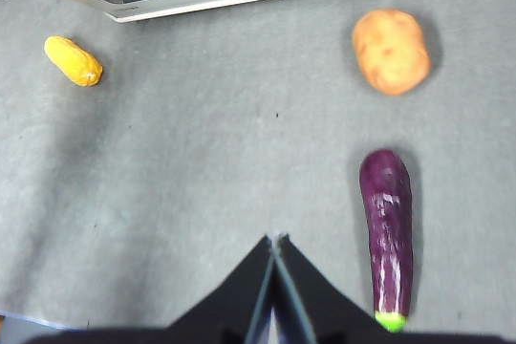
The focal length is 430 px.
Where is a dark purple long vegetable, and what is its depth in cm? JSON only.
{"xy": [383, 174], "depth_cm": 37.4}
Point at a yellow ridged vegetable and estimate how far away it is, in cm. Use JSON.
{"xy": [77, 64], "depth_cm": 59.3}
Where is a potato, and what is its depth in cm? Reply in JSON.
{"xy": [388, 35], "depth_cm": 39.4}
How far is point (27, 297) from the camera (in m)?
0.562
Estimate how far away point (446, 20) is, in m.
0.435
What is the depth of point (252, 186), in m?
0.473
